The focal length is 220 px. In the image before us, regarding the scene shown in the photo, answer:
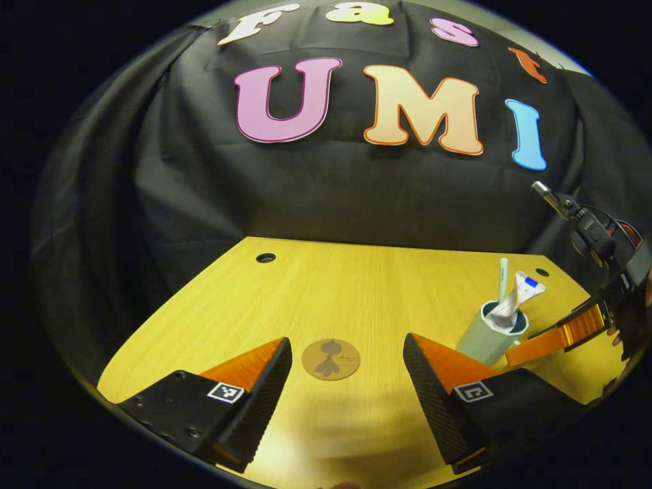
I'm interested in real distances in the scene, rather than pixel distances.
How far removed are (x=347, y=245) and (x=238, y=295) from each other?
356mm

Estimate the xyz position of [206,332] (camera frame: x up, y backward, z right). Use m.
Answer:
(-0.168, -0.306, -0.210)

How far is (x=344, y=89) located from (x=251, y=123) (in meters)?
0.272

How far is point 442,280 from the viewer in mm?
455

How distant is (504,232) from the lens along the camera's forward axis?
521mm

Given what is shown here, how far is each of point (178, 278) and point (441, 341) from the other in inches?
35.55

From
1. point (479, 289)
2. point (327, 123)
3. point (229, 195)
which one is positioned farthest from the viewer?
point (229, 195)

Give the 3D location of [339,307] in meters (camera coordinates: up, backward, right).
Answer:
(-0.132, -0.387, 0.024)

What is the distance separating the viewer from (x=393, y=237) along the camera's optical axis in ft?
2.047

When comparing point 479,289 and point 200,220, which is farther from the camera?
point 200,220

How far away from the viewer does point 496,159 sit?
429mm

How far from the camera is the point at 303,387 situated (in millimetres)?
222

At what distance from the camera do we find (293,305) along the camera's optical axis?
39.2 cm

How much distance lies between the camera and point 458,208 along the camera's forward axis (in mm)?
534

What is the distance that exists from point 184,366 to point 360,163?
619mm

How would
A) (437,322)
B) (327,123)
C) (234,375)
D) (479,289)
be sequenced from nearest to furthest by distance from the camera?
(234,375) < (437,322) < (479,289) < (327,123)

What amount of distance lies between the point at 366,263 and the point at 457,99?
1.908ft

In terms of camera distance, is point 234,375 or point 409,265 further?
point 409,265

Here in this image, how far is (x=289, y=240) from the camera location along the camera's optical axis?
2.235ft

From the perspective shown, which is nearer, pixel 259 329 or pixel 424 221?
pixel 259 329

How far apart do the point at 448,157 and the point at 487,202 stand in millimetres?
194

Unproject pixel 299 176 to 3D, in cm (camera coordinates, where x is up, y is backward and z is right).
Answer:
(21.2, -57.4, -7.7)

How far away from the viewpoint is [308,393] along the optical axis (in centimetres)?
21.1
